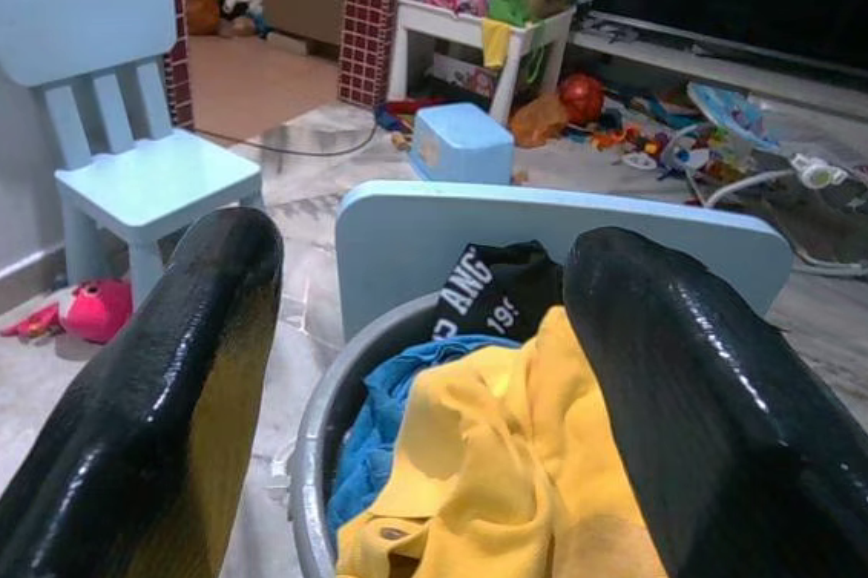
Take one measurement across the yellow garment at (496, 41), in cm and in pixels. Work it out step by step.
Real size ≈ 13.4 cm
Edges: (496, 22), (496, 68)
Size in the image = 68 − 22 = 46 px
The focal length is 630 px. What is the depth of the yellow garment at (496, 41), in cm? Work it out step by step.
Depth = focal length × real size / size in the image = 630 × 13.4 / 46 = 183.5 cm
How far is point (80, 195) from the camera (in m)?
1.092
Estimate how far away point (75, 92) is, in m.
1.150
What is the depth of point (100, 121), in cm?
120.0
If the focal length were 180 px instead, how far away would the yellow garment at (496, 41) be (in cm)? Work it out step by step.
Depth = focal length × real size / size in the image = 180 × 13.4 / 46 = 52.4 cm
